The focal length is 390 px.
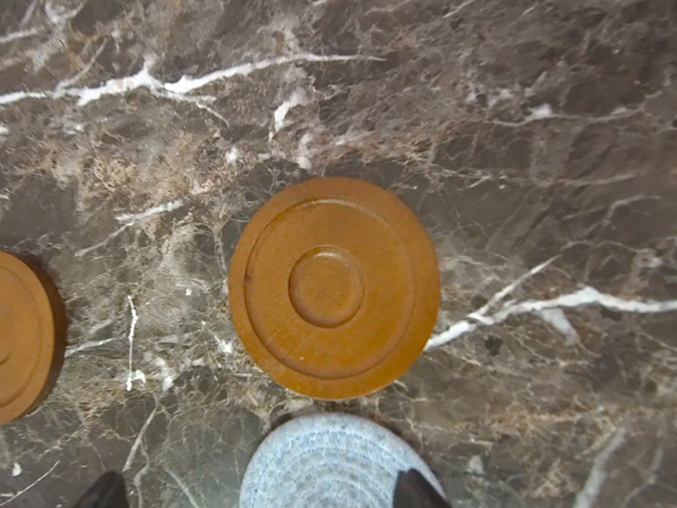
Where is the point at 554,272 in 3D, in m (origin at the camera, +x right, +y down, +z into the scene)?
(0.099, 0.009, 0.213)

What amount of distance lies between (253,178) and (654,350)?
0.206 meters

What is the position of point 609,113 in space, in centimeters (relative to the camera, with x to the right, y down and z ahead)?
(12.3, -6.1, 21.7)

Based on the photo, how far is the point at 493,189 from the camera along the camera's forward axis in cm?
21.8

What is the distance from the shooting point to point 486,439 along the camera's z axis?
0.209 metres

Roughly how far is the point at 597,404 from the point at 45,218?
12.86 inches

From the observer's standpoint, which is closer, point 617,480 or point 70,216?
point 617,480

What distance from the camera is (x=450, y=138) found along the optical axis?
221 millimetres

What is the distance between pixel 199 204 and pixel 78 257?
0.091 metres

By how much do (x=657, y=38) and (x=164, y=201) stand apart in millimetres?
257

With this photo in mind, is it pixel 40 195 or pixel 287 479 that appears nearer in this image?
pixel 287 479

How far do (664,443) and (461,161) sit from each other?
0.148m

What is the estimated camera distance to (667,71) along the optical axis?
21.7 centimetres

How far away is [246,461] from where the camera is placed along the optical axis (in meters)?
0.214

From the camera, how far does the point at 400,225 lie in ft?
0.683

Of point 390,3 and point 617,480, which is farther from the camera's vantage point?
point 390,3

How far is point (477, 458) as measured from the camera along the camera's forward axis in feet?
0.683

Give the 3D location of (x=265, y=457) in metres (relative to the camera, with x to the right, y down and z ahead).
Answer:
(-0.041, 0.104, 0.207)

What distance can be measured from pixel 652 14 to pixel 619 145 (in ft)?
0.191

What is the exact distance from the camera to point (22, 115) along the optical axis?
0.239m

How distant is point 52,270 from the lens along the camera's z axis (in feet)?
0.749
